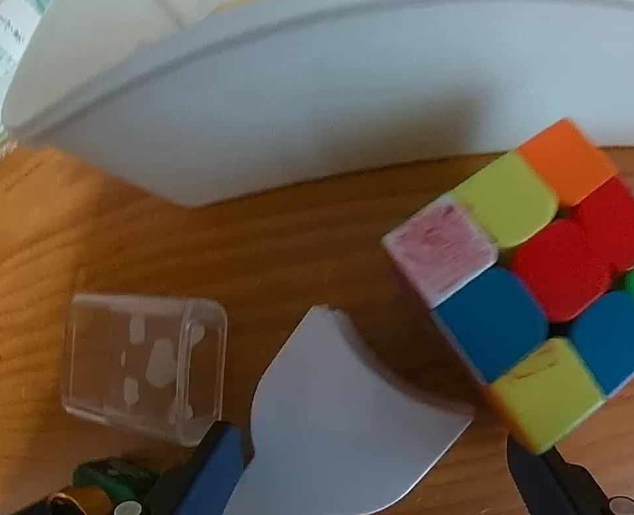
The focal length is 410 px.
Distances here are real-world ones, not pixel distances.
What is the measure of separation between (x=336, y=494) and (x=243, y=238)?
9.2 cm

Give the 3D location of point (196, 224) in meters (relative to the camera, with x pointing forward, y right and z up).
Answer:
(0.153, -0.047, 0.014)

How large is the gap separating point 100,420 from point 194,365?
0.057 m

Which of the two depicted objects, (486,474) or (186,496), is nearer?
(186,496)

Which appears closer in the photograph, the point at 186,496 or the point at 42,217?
the point at 186,496

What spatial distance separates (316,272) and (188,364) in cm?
5.7

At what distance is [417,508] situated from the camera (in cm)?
10.7

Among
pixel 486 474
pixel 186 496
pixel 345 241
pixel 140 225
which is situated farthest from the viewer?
pixel 140 225

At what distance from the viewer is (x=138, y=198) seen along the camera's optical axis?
16.6 centimetres

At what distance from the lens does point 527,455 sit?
0.270 feet

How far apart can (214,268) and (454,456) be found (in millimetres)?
105

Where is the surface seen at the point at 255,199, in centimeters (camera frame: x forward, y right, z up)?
(14.9, -2.3, 2.2)

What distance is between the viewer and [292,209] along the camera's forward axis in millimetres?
144

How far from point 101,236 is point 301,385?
117mm

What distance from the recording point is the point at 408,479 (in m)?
0.103

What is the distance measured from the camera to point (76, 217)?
0.176 meters

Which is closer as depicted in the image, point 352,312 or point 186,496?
point 186,496

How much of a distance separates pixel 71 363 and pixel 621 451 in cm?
22.3

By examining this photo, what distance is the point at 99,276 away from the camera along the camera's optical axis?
0.162 m

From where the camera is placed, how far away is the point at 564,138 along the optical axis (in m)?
0.079

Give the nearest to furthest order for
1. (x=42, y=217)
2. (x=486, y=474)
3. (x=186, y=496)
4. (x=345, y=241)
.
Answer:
(x=186, y=496) → (x=486, y=474) → (x=345, y=241) → (x=42, y=217)

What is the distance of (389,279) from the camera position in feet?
0.420

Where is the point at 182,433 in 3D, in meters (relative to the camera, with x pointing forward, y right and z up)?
(0.132, -0.051, -0.061)
